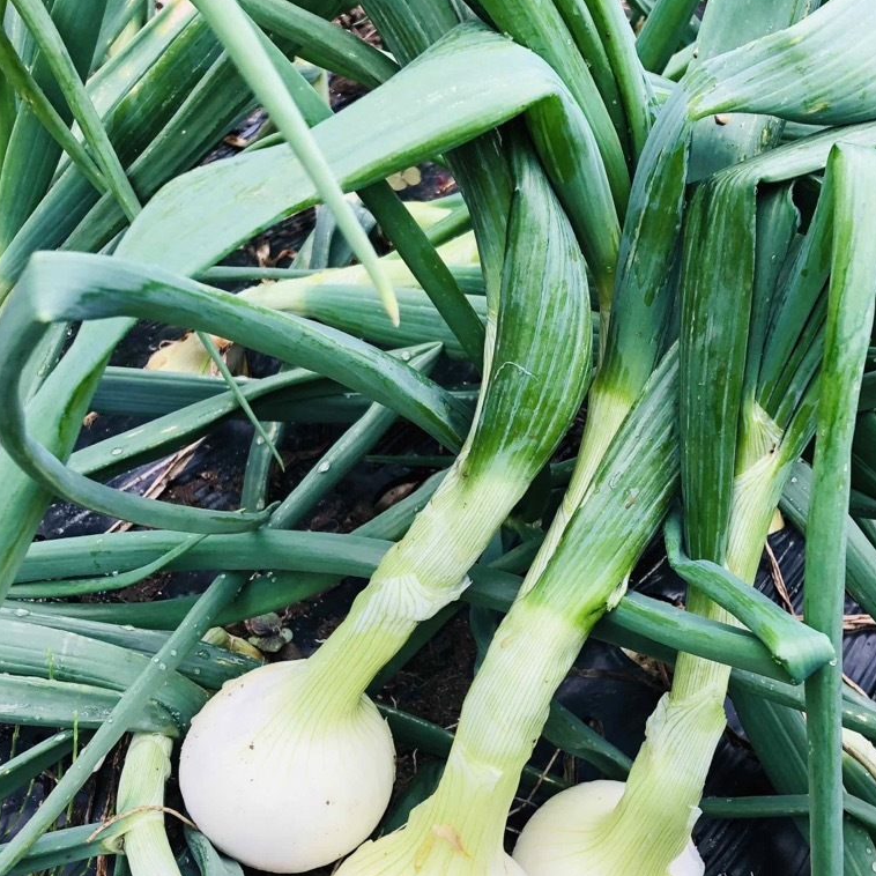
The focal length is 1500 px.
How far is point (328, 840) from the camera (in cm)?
59.0
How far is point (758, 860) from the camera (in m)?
0.715
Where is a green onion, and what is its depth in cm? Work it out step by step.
Position in the image: (317, 713)
Edges: (242, 856), (579, 257)
Apparent span = √((579 − 242)² + (856 − 257)²) = 687 px
Physical span ≈ 26.7 cm
Depth = focal length × physical span ÷ apparent span = 1500 × 26.7 ÷ 687 = 58.3 cm
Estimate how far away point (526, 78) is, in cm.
50.7
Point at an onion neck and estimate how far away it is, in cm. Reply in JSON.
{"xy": [689, 707], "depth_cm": 59.0}
